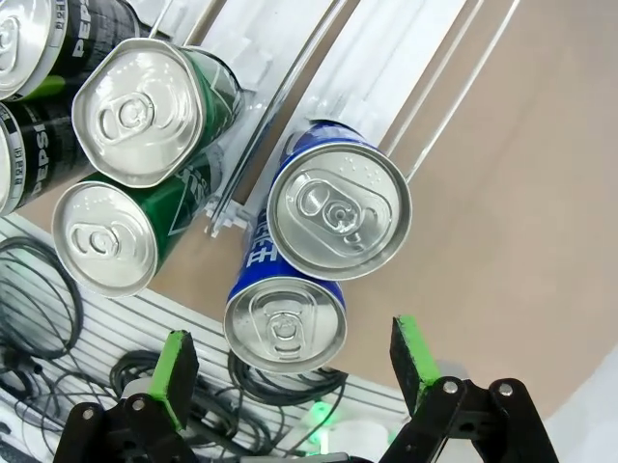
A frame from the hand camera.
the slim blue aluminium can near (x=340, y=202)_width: 0.05 m
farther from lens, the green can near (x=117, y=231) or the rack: The rack
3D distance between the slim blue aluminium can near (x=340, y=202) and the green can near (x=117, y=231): 0.08 m
